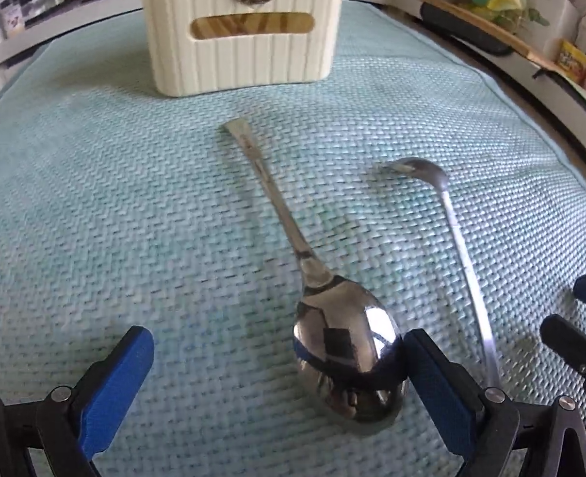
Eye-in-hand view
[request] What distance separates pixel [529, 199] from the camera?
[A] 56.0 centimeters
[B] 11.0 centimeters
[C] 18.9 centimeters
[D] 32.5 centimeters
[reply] [C] 18.9 centimeters
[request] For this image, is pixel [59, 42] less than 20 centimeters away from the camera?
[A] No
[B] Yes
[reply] [A] No
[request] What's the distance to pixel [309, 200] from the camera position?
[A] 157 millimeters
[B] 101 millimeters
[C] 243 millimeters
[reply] [A] 157 millimeters
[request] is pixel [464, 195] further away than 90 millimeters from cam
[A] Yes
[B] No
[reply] [A] Yes
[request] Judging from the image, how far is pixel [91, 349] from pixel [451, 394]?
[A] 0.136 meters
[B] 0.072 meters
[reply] [A] 0.136 meters
